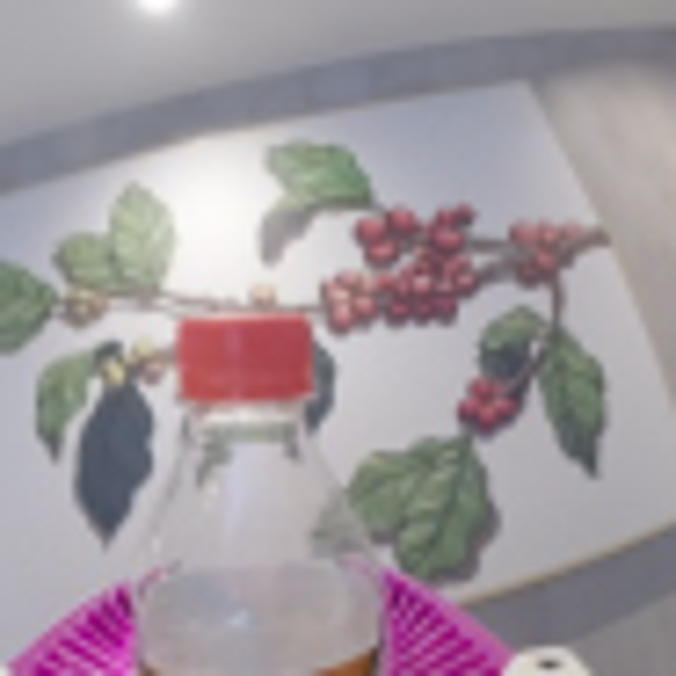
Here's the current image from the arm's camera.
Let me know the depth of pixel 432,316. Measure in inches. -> approximately 55in
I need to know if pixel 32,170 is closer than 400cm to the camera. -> yes
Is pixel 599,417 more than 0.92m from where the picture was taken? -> yes
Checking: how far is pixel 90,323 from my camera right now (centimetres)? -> approximately 138cm
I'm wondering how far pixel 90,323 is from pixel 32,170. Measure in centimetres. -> approximately 56cm
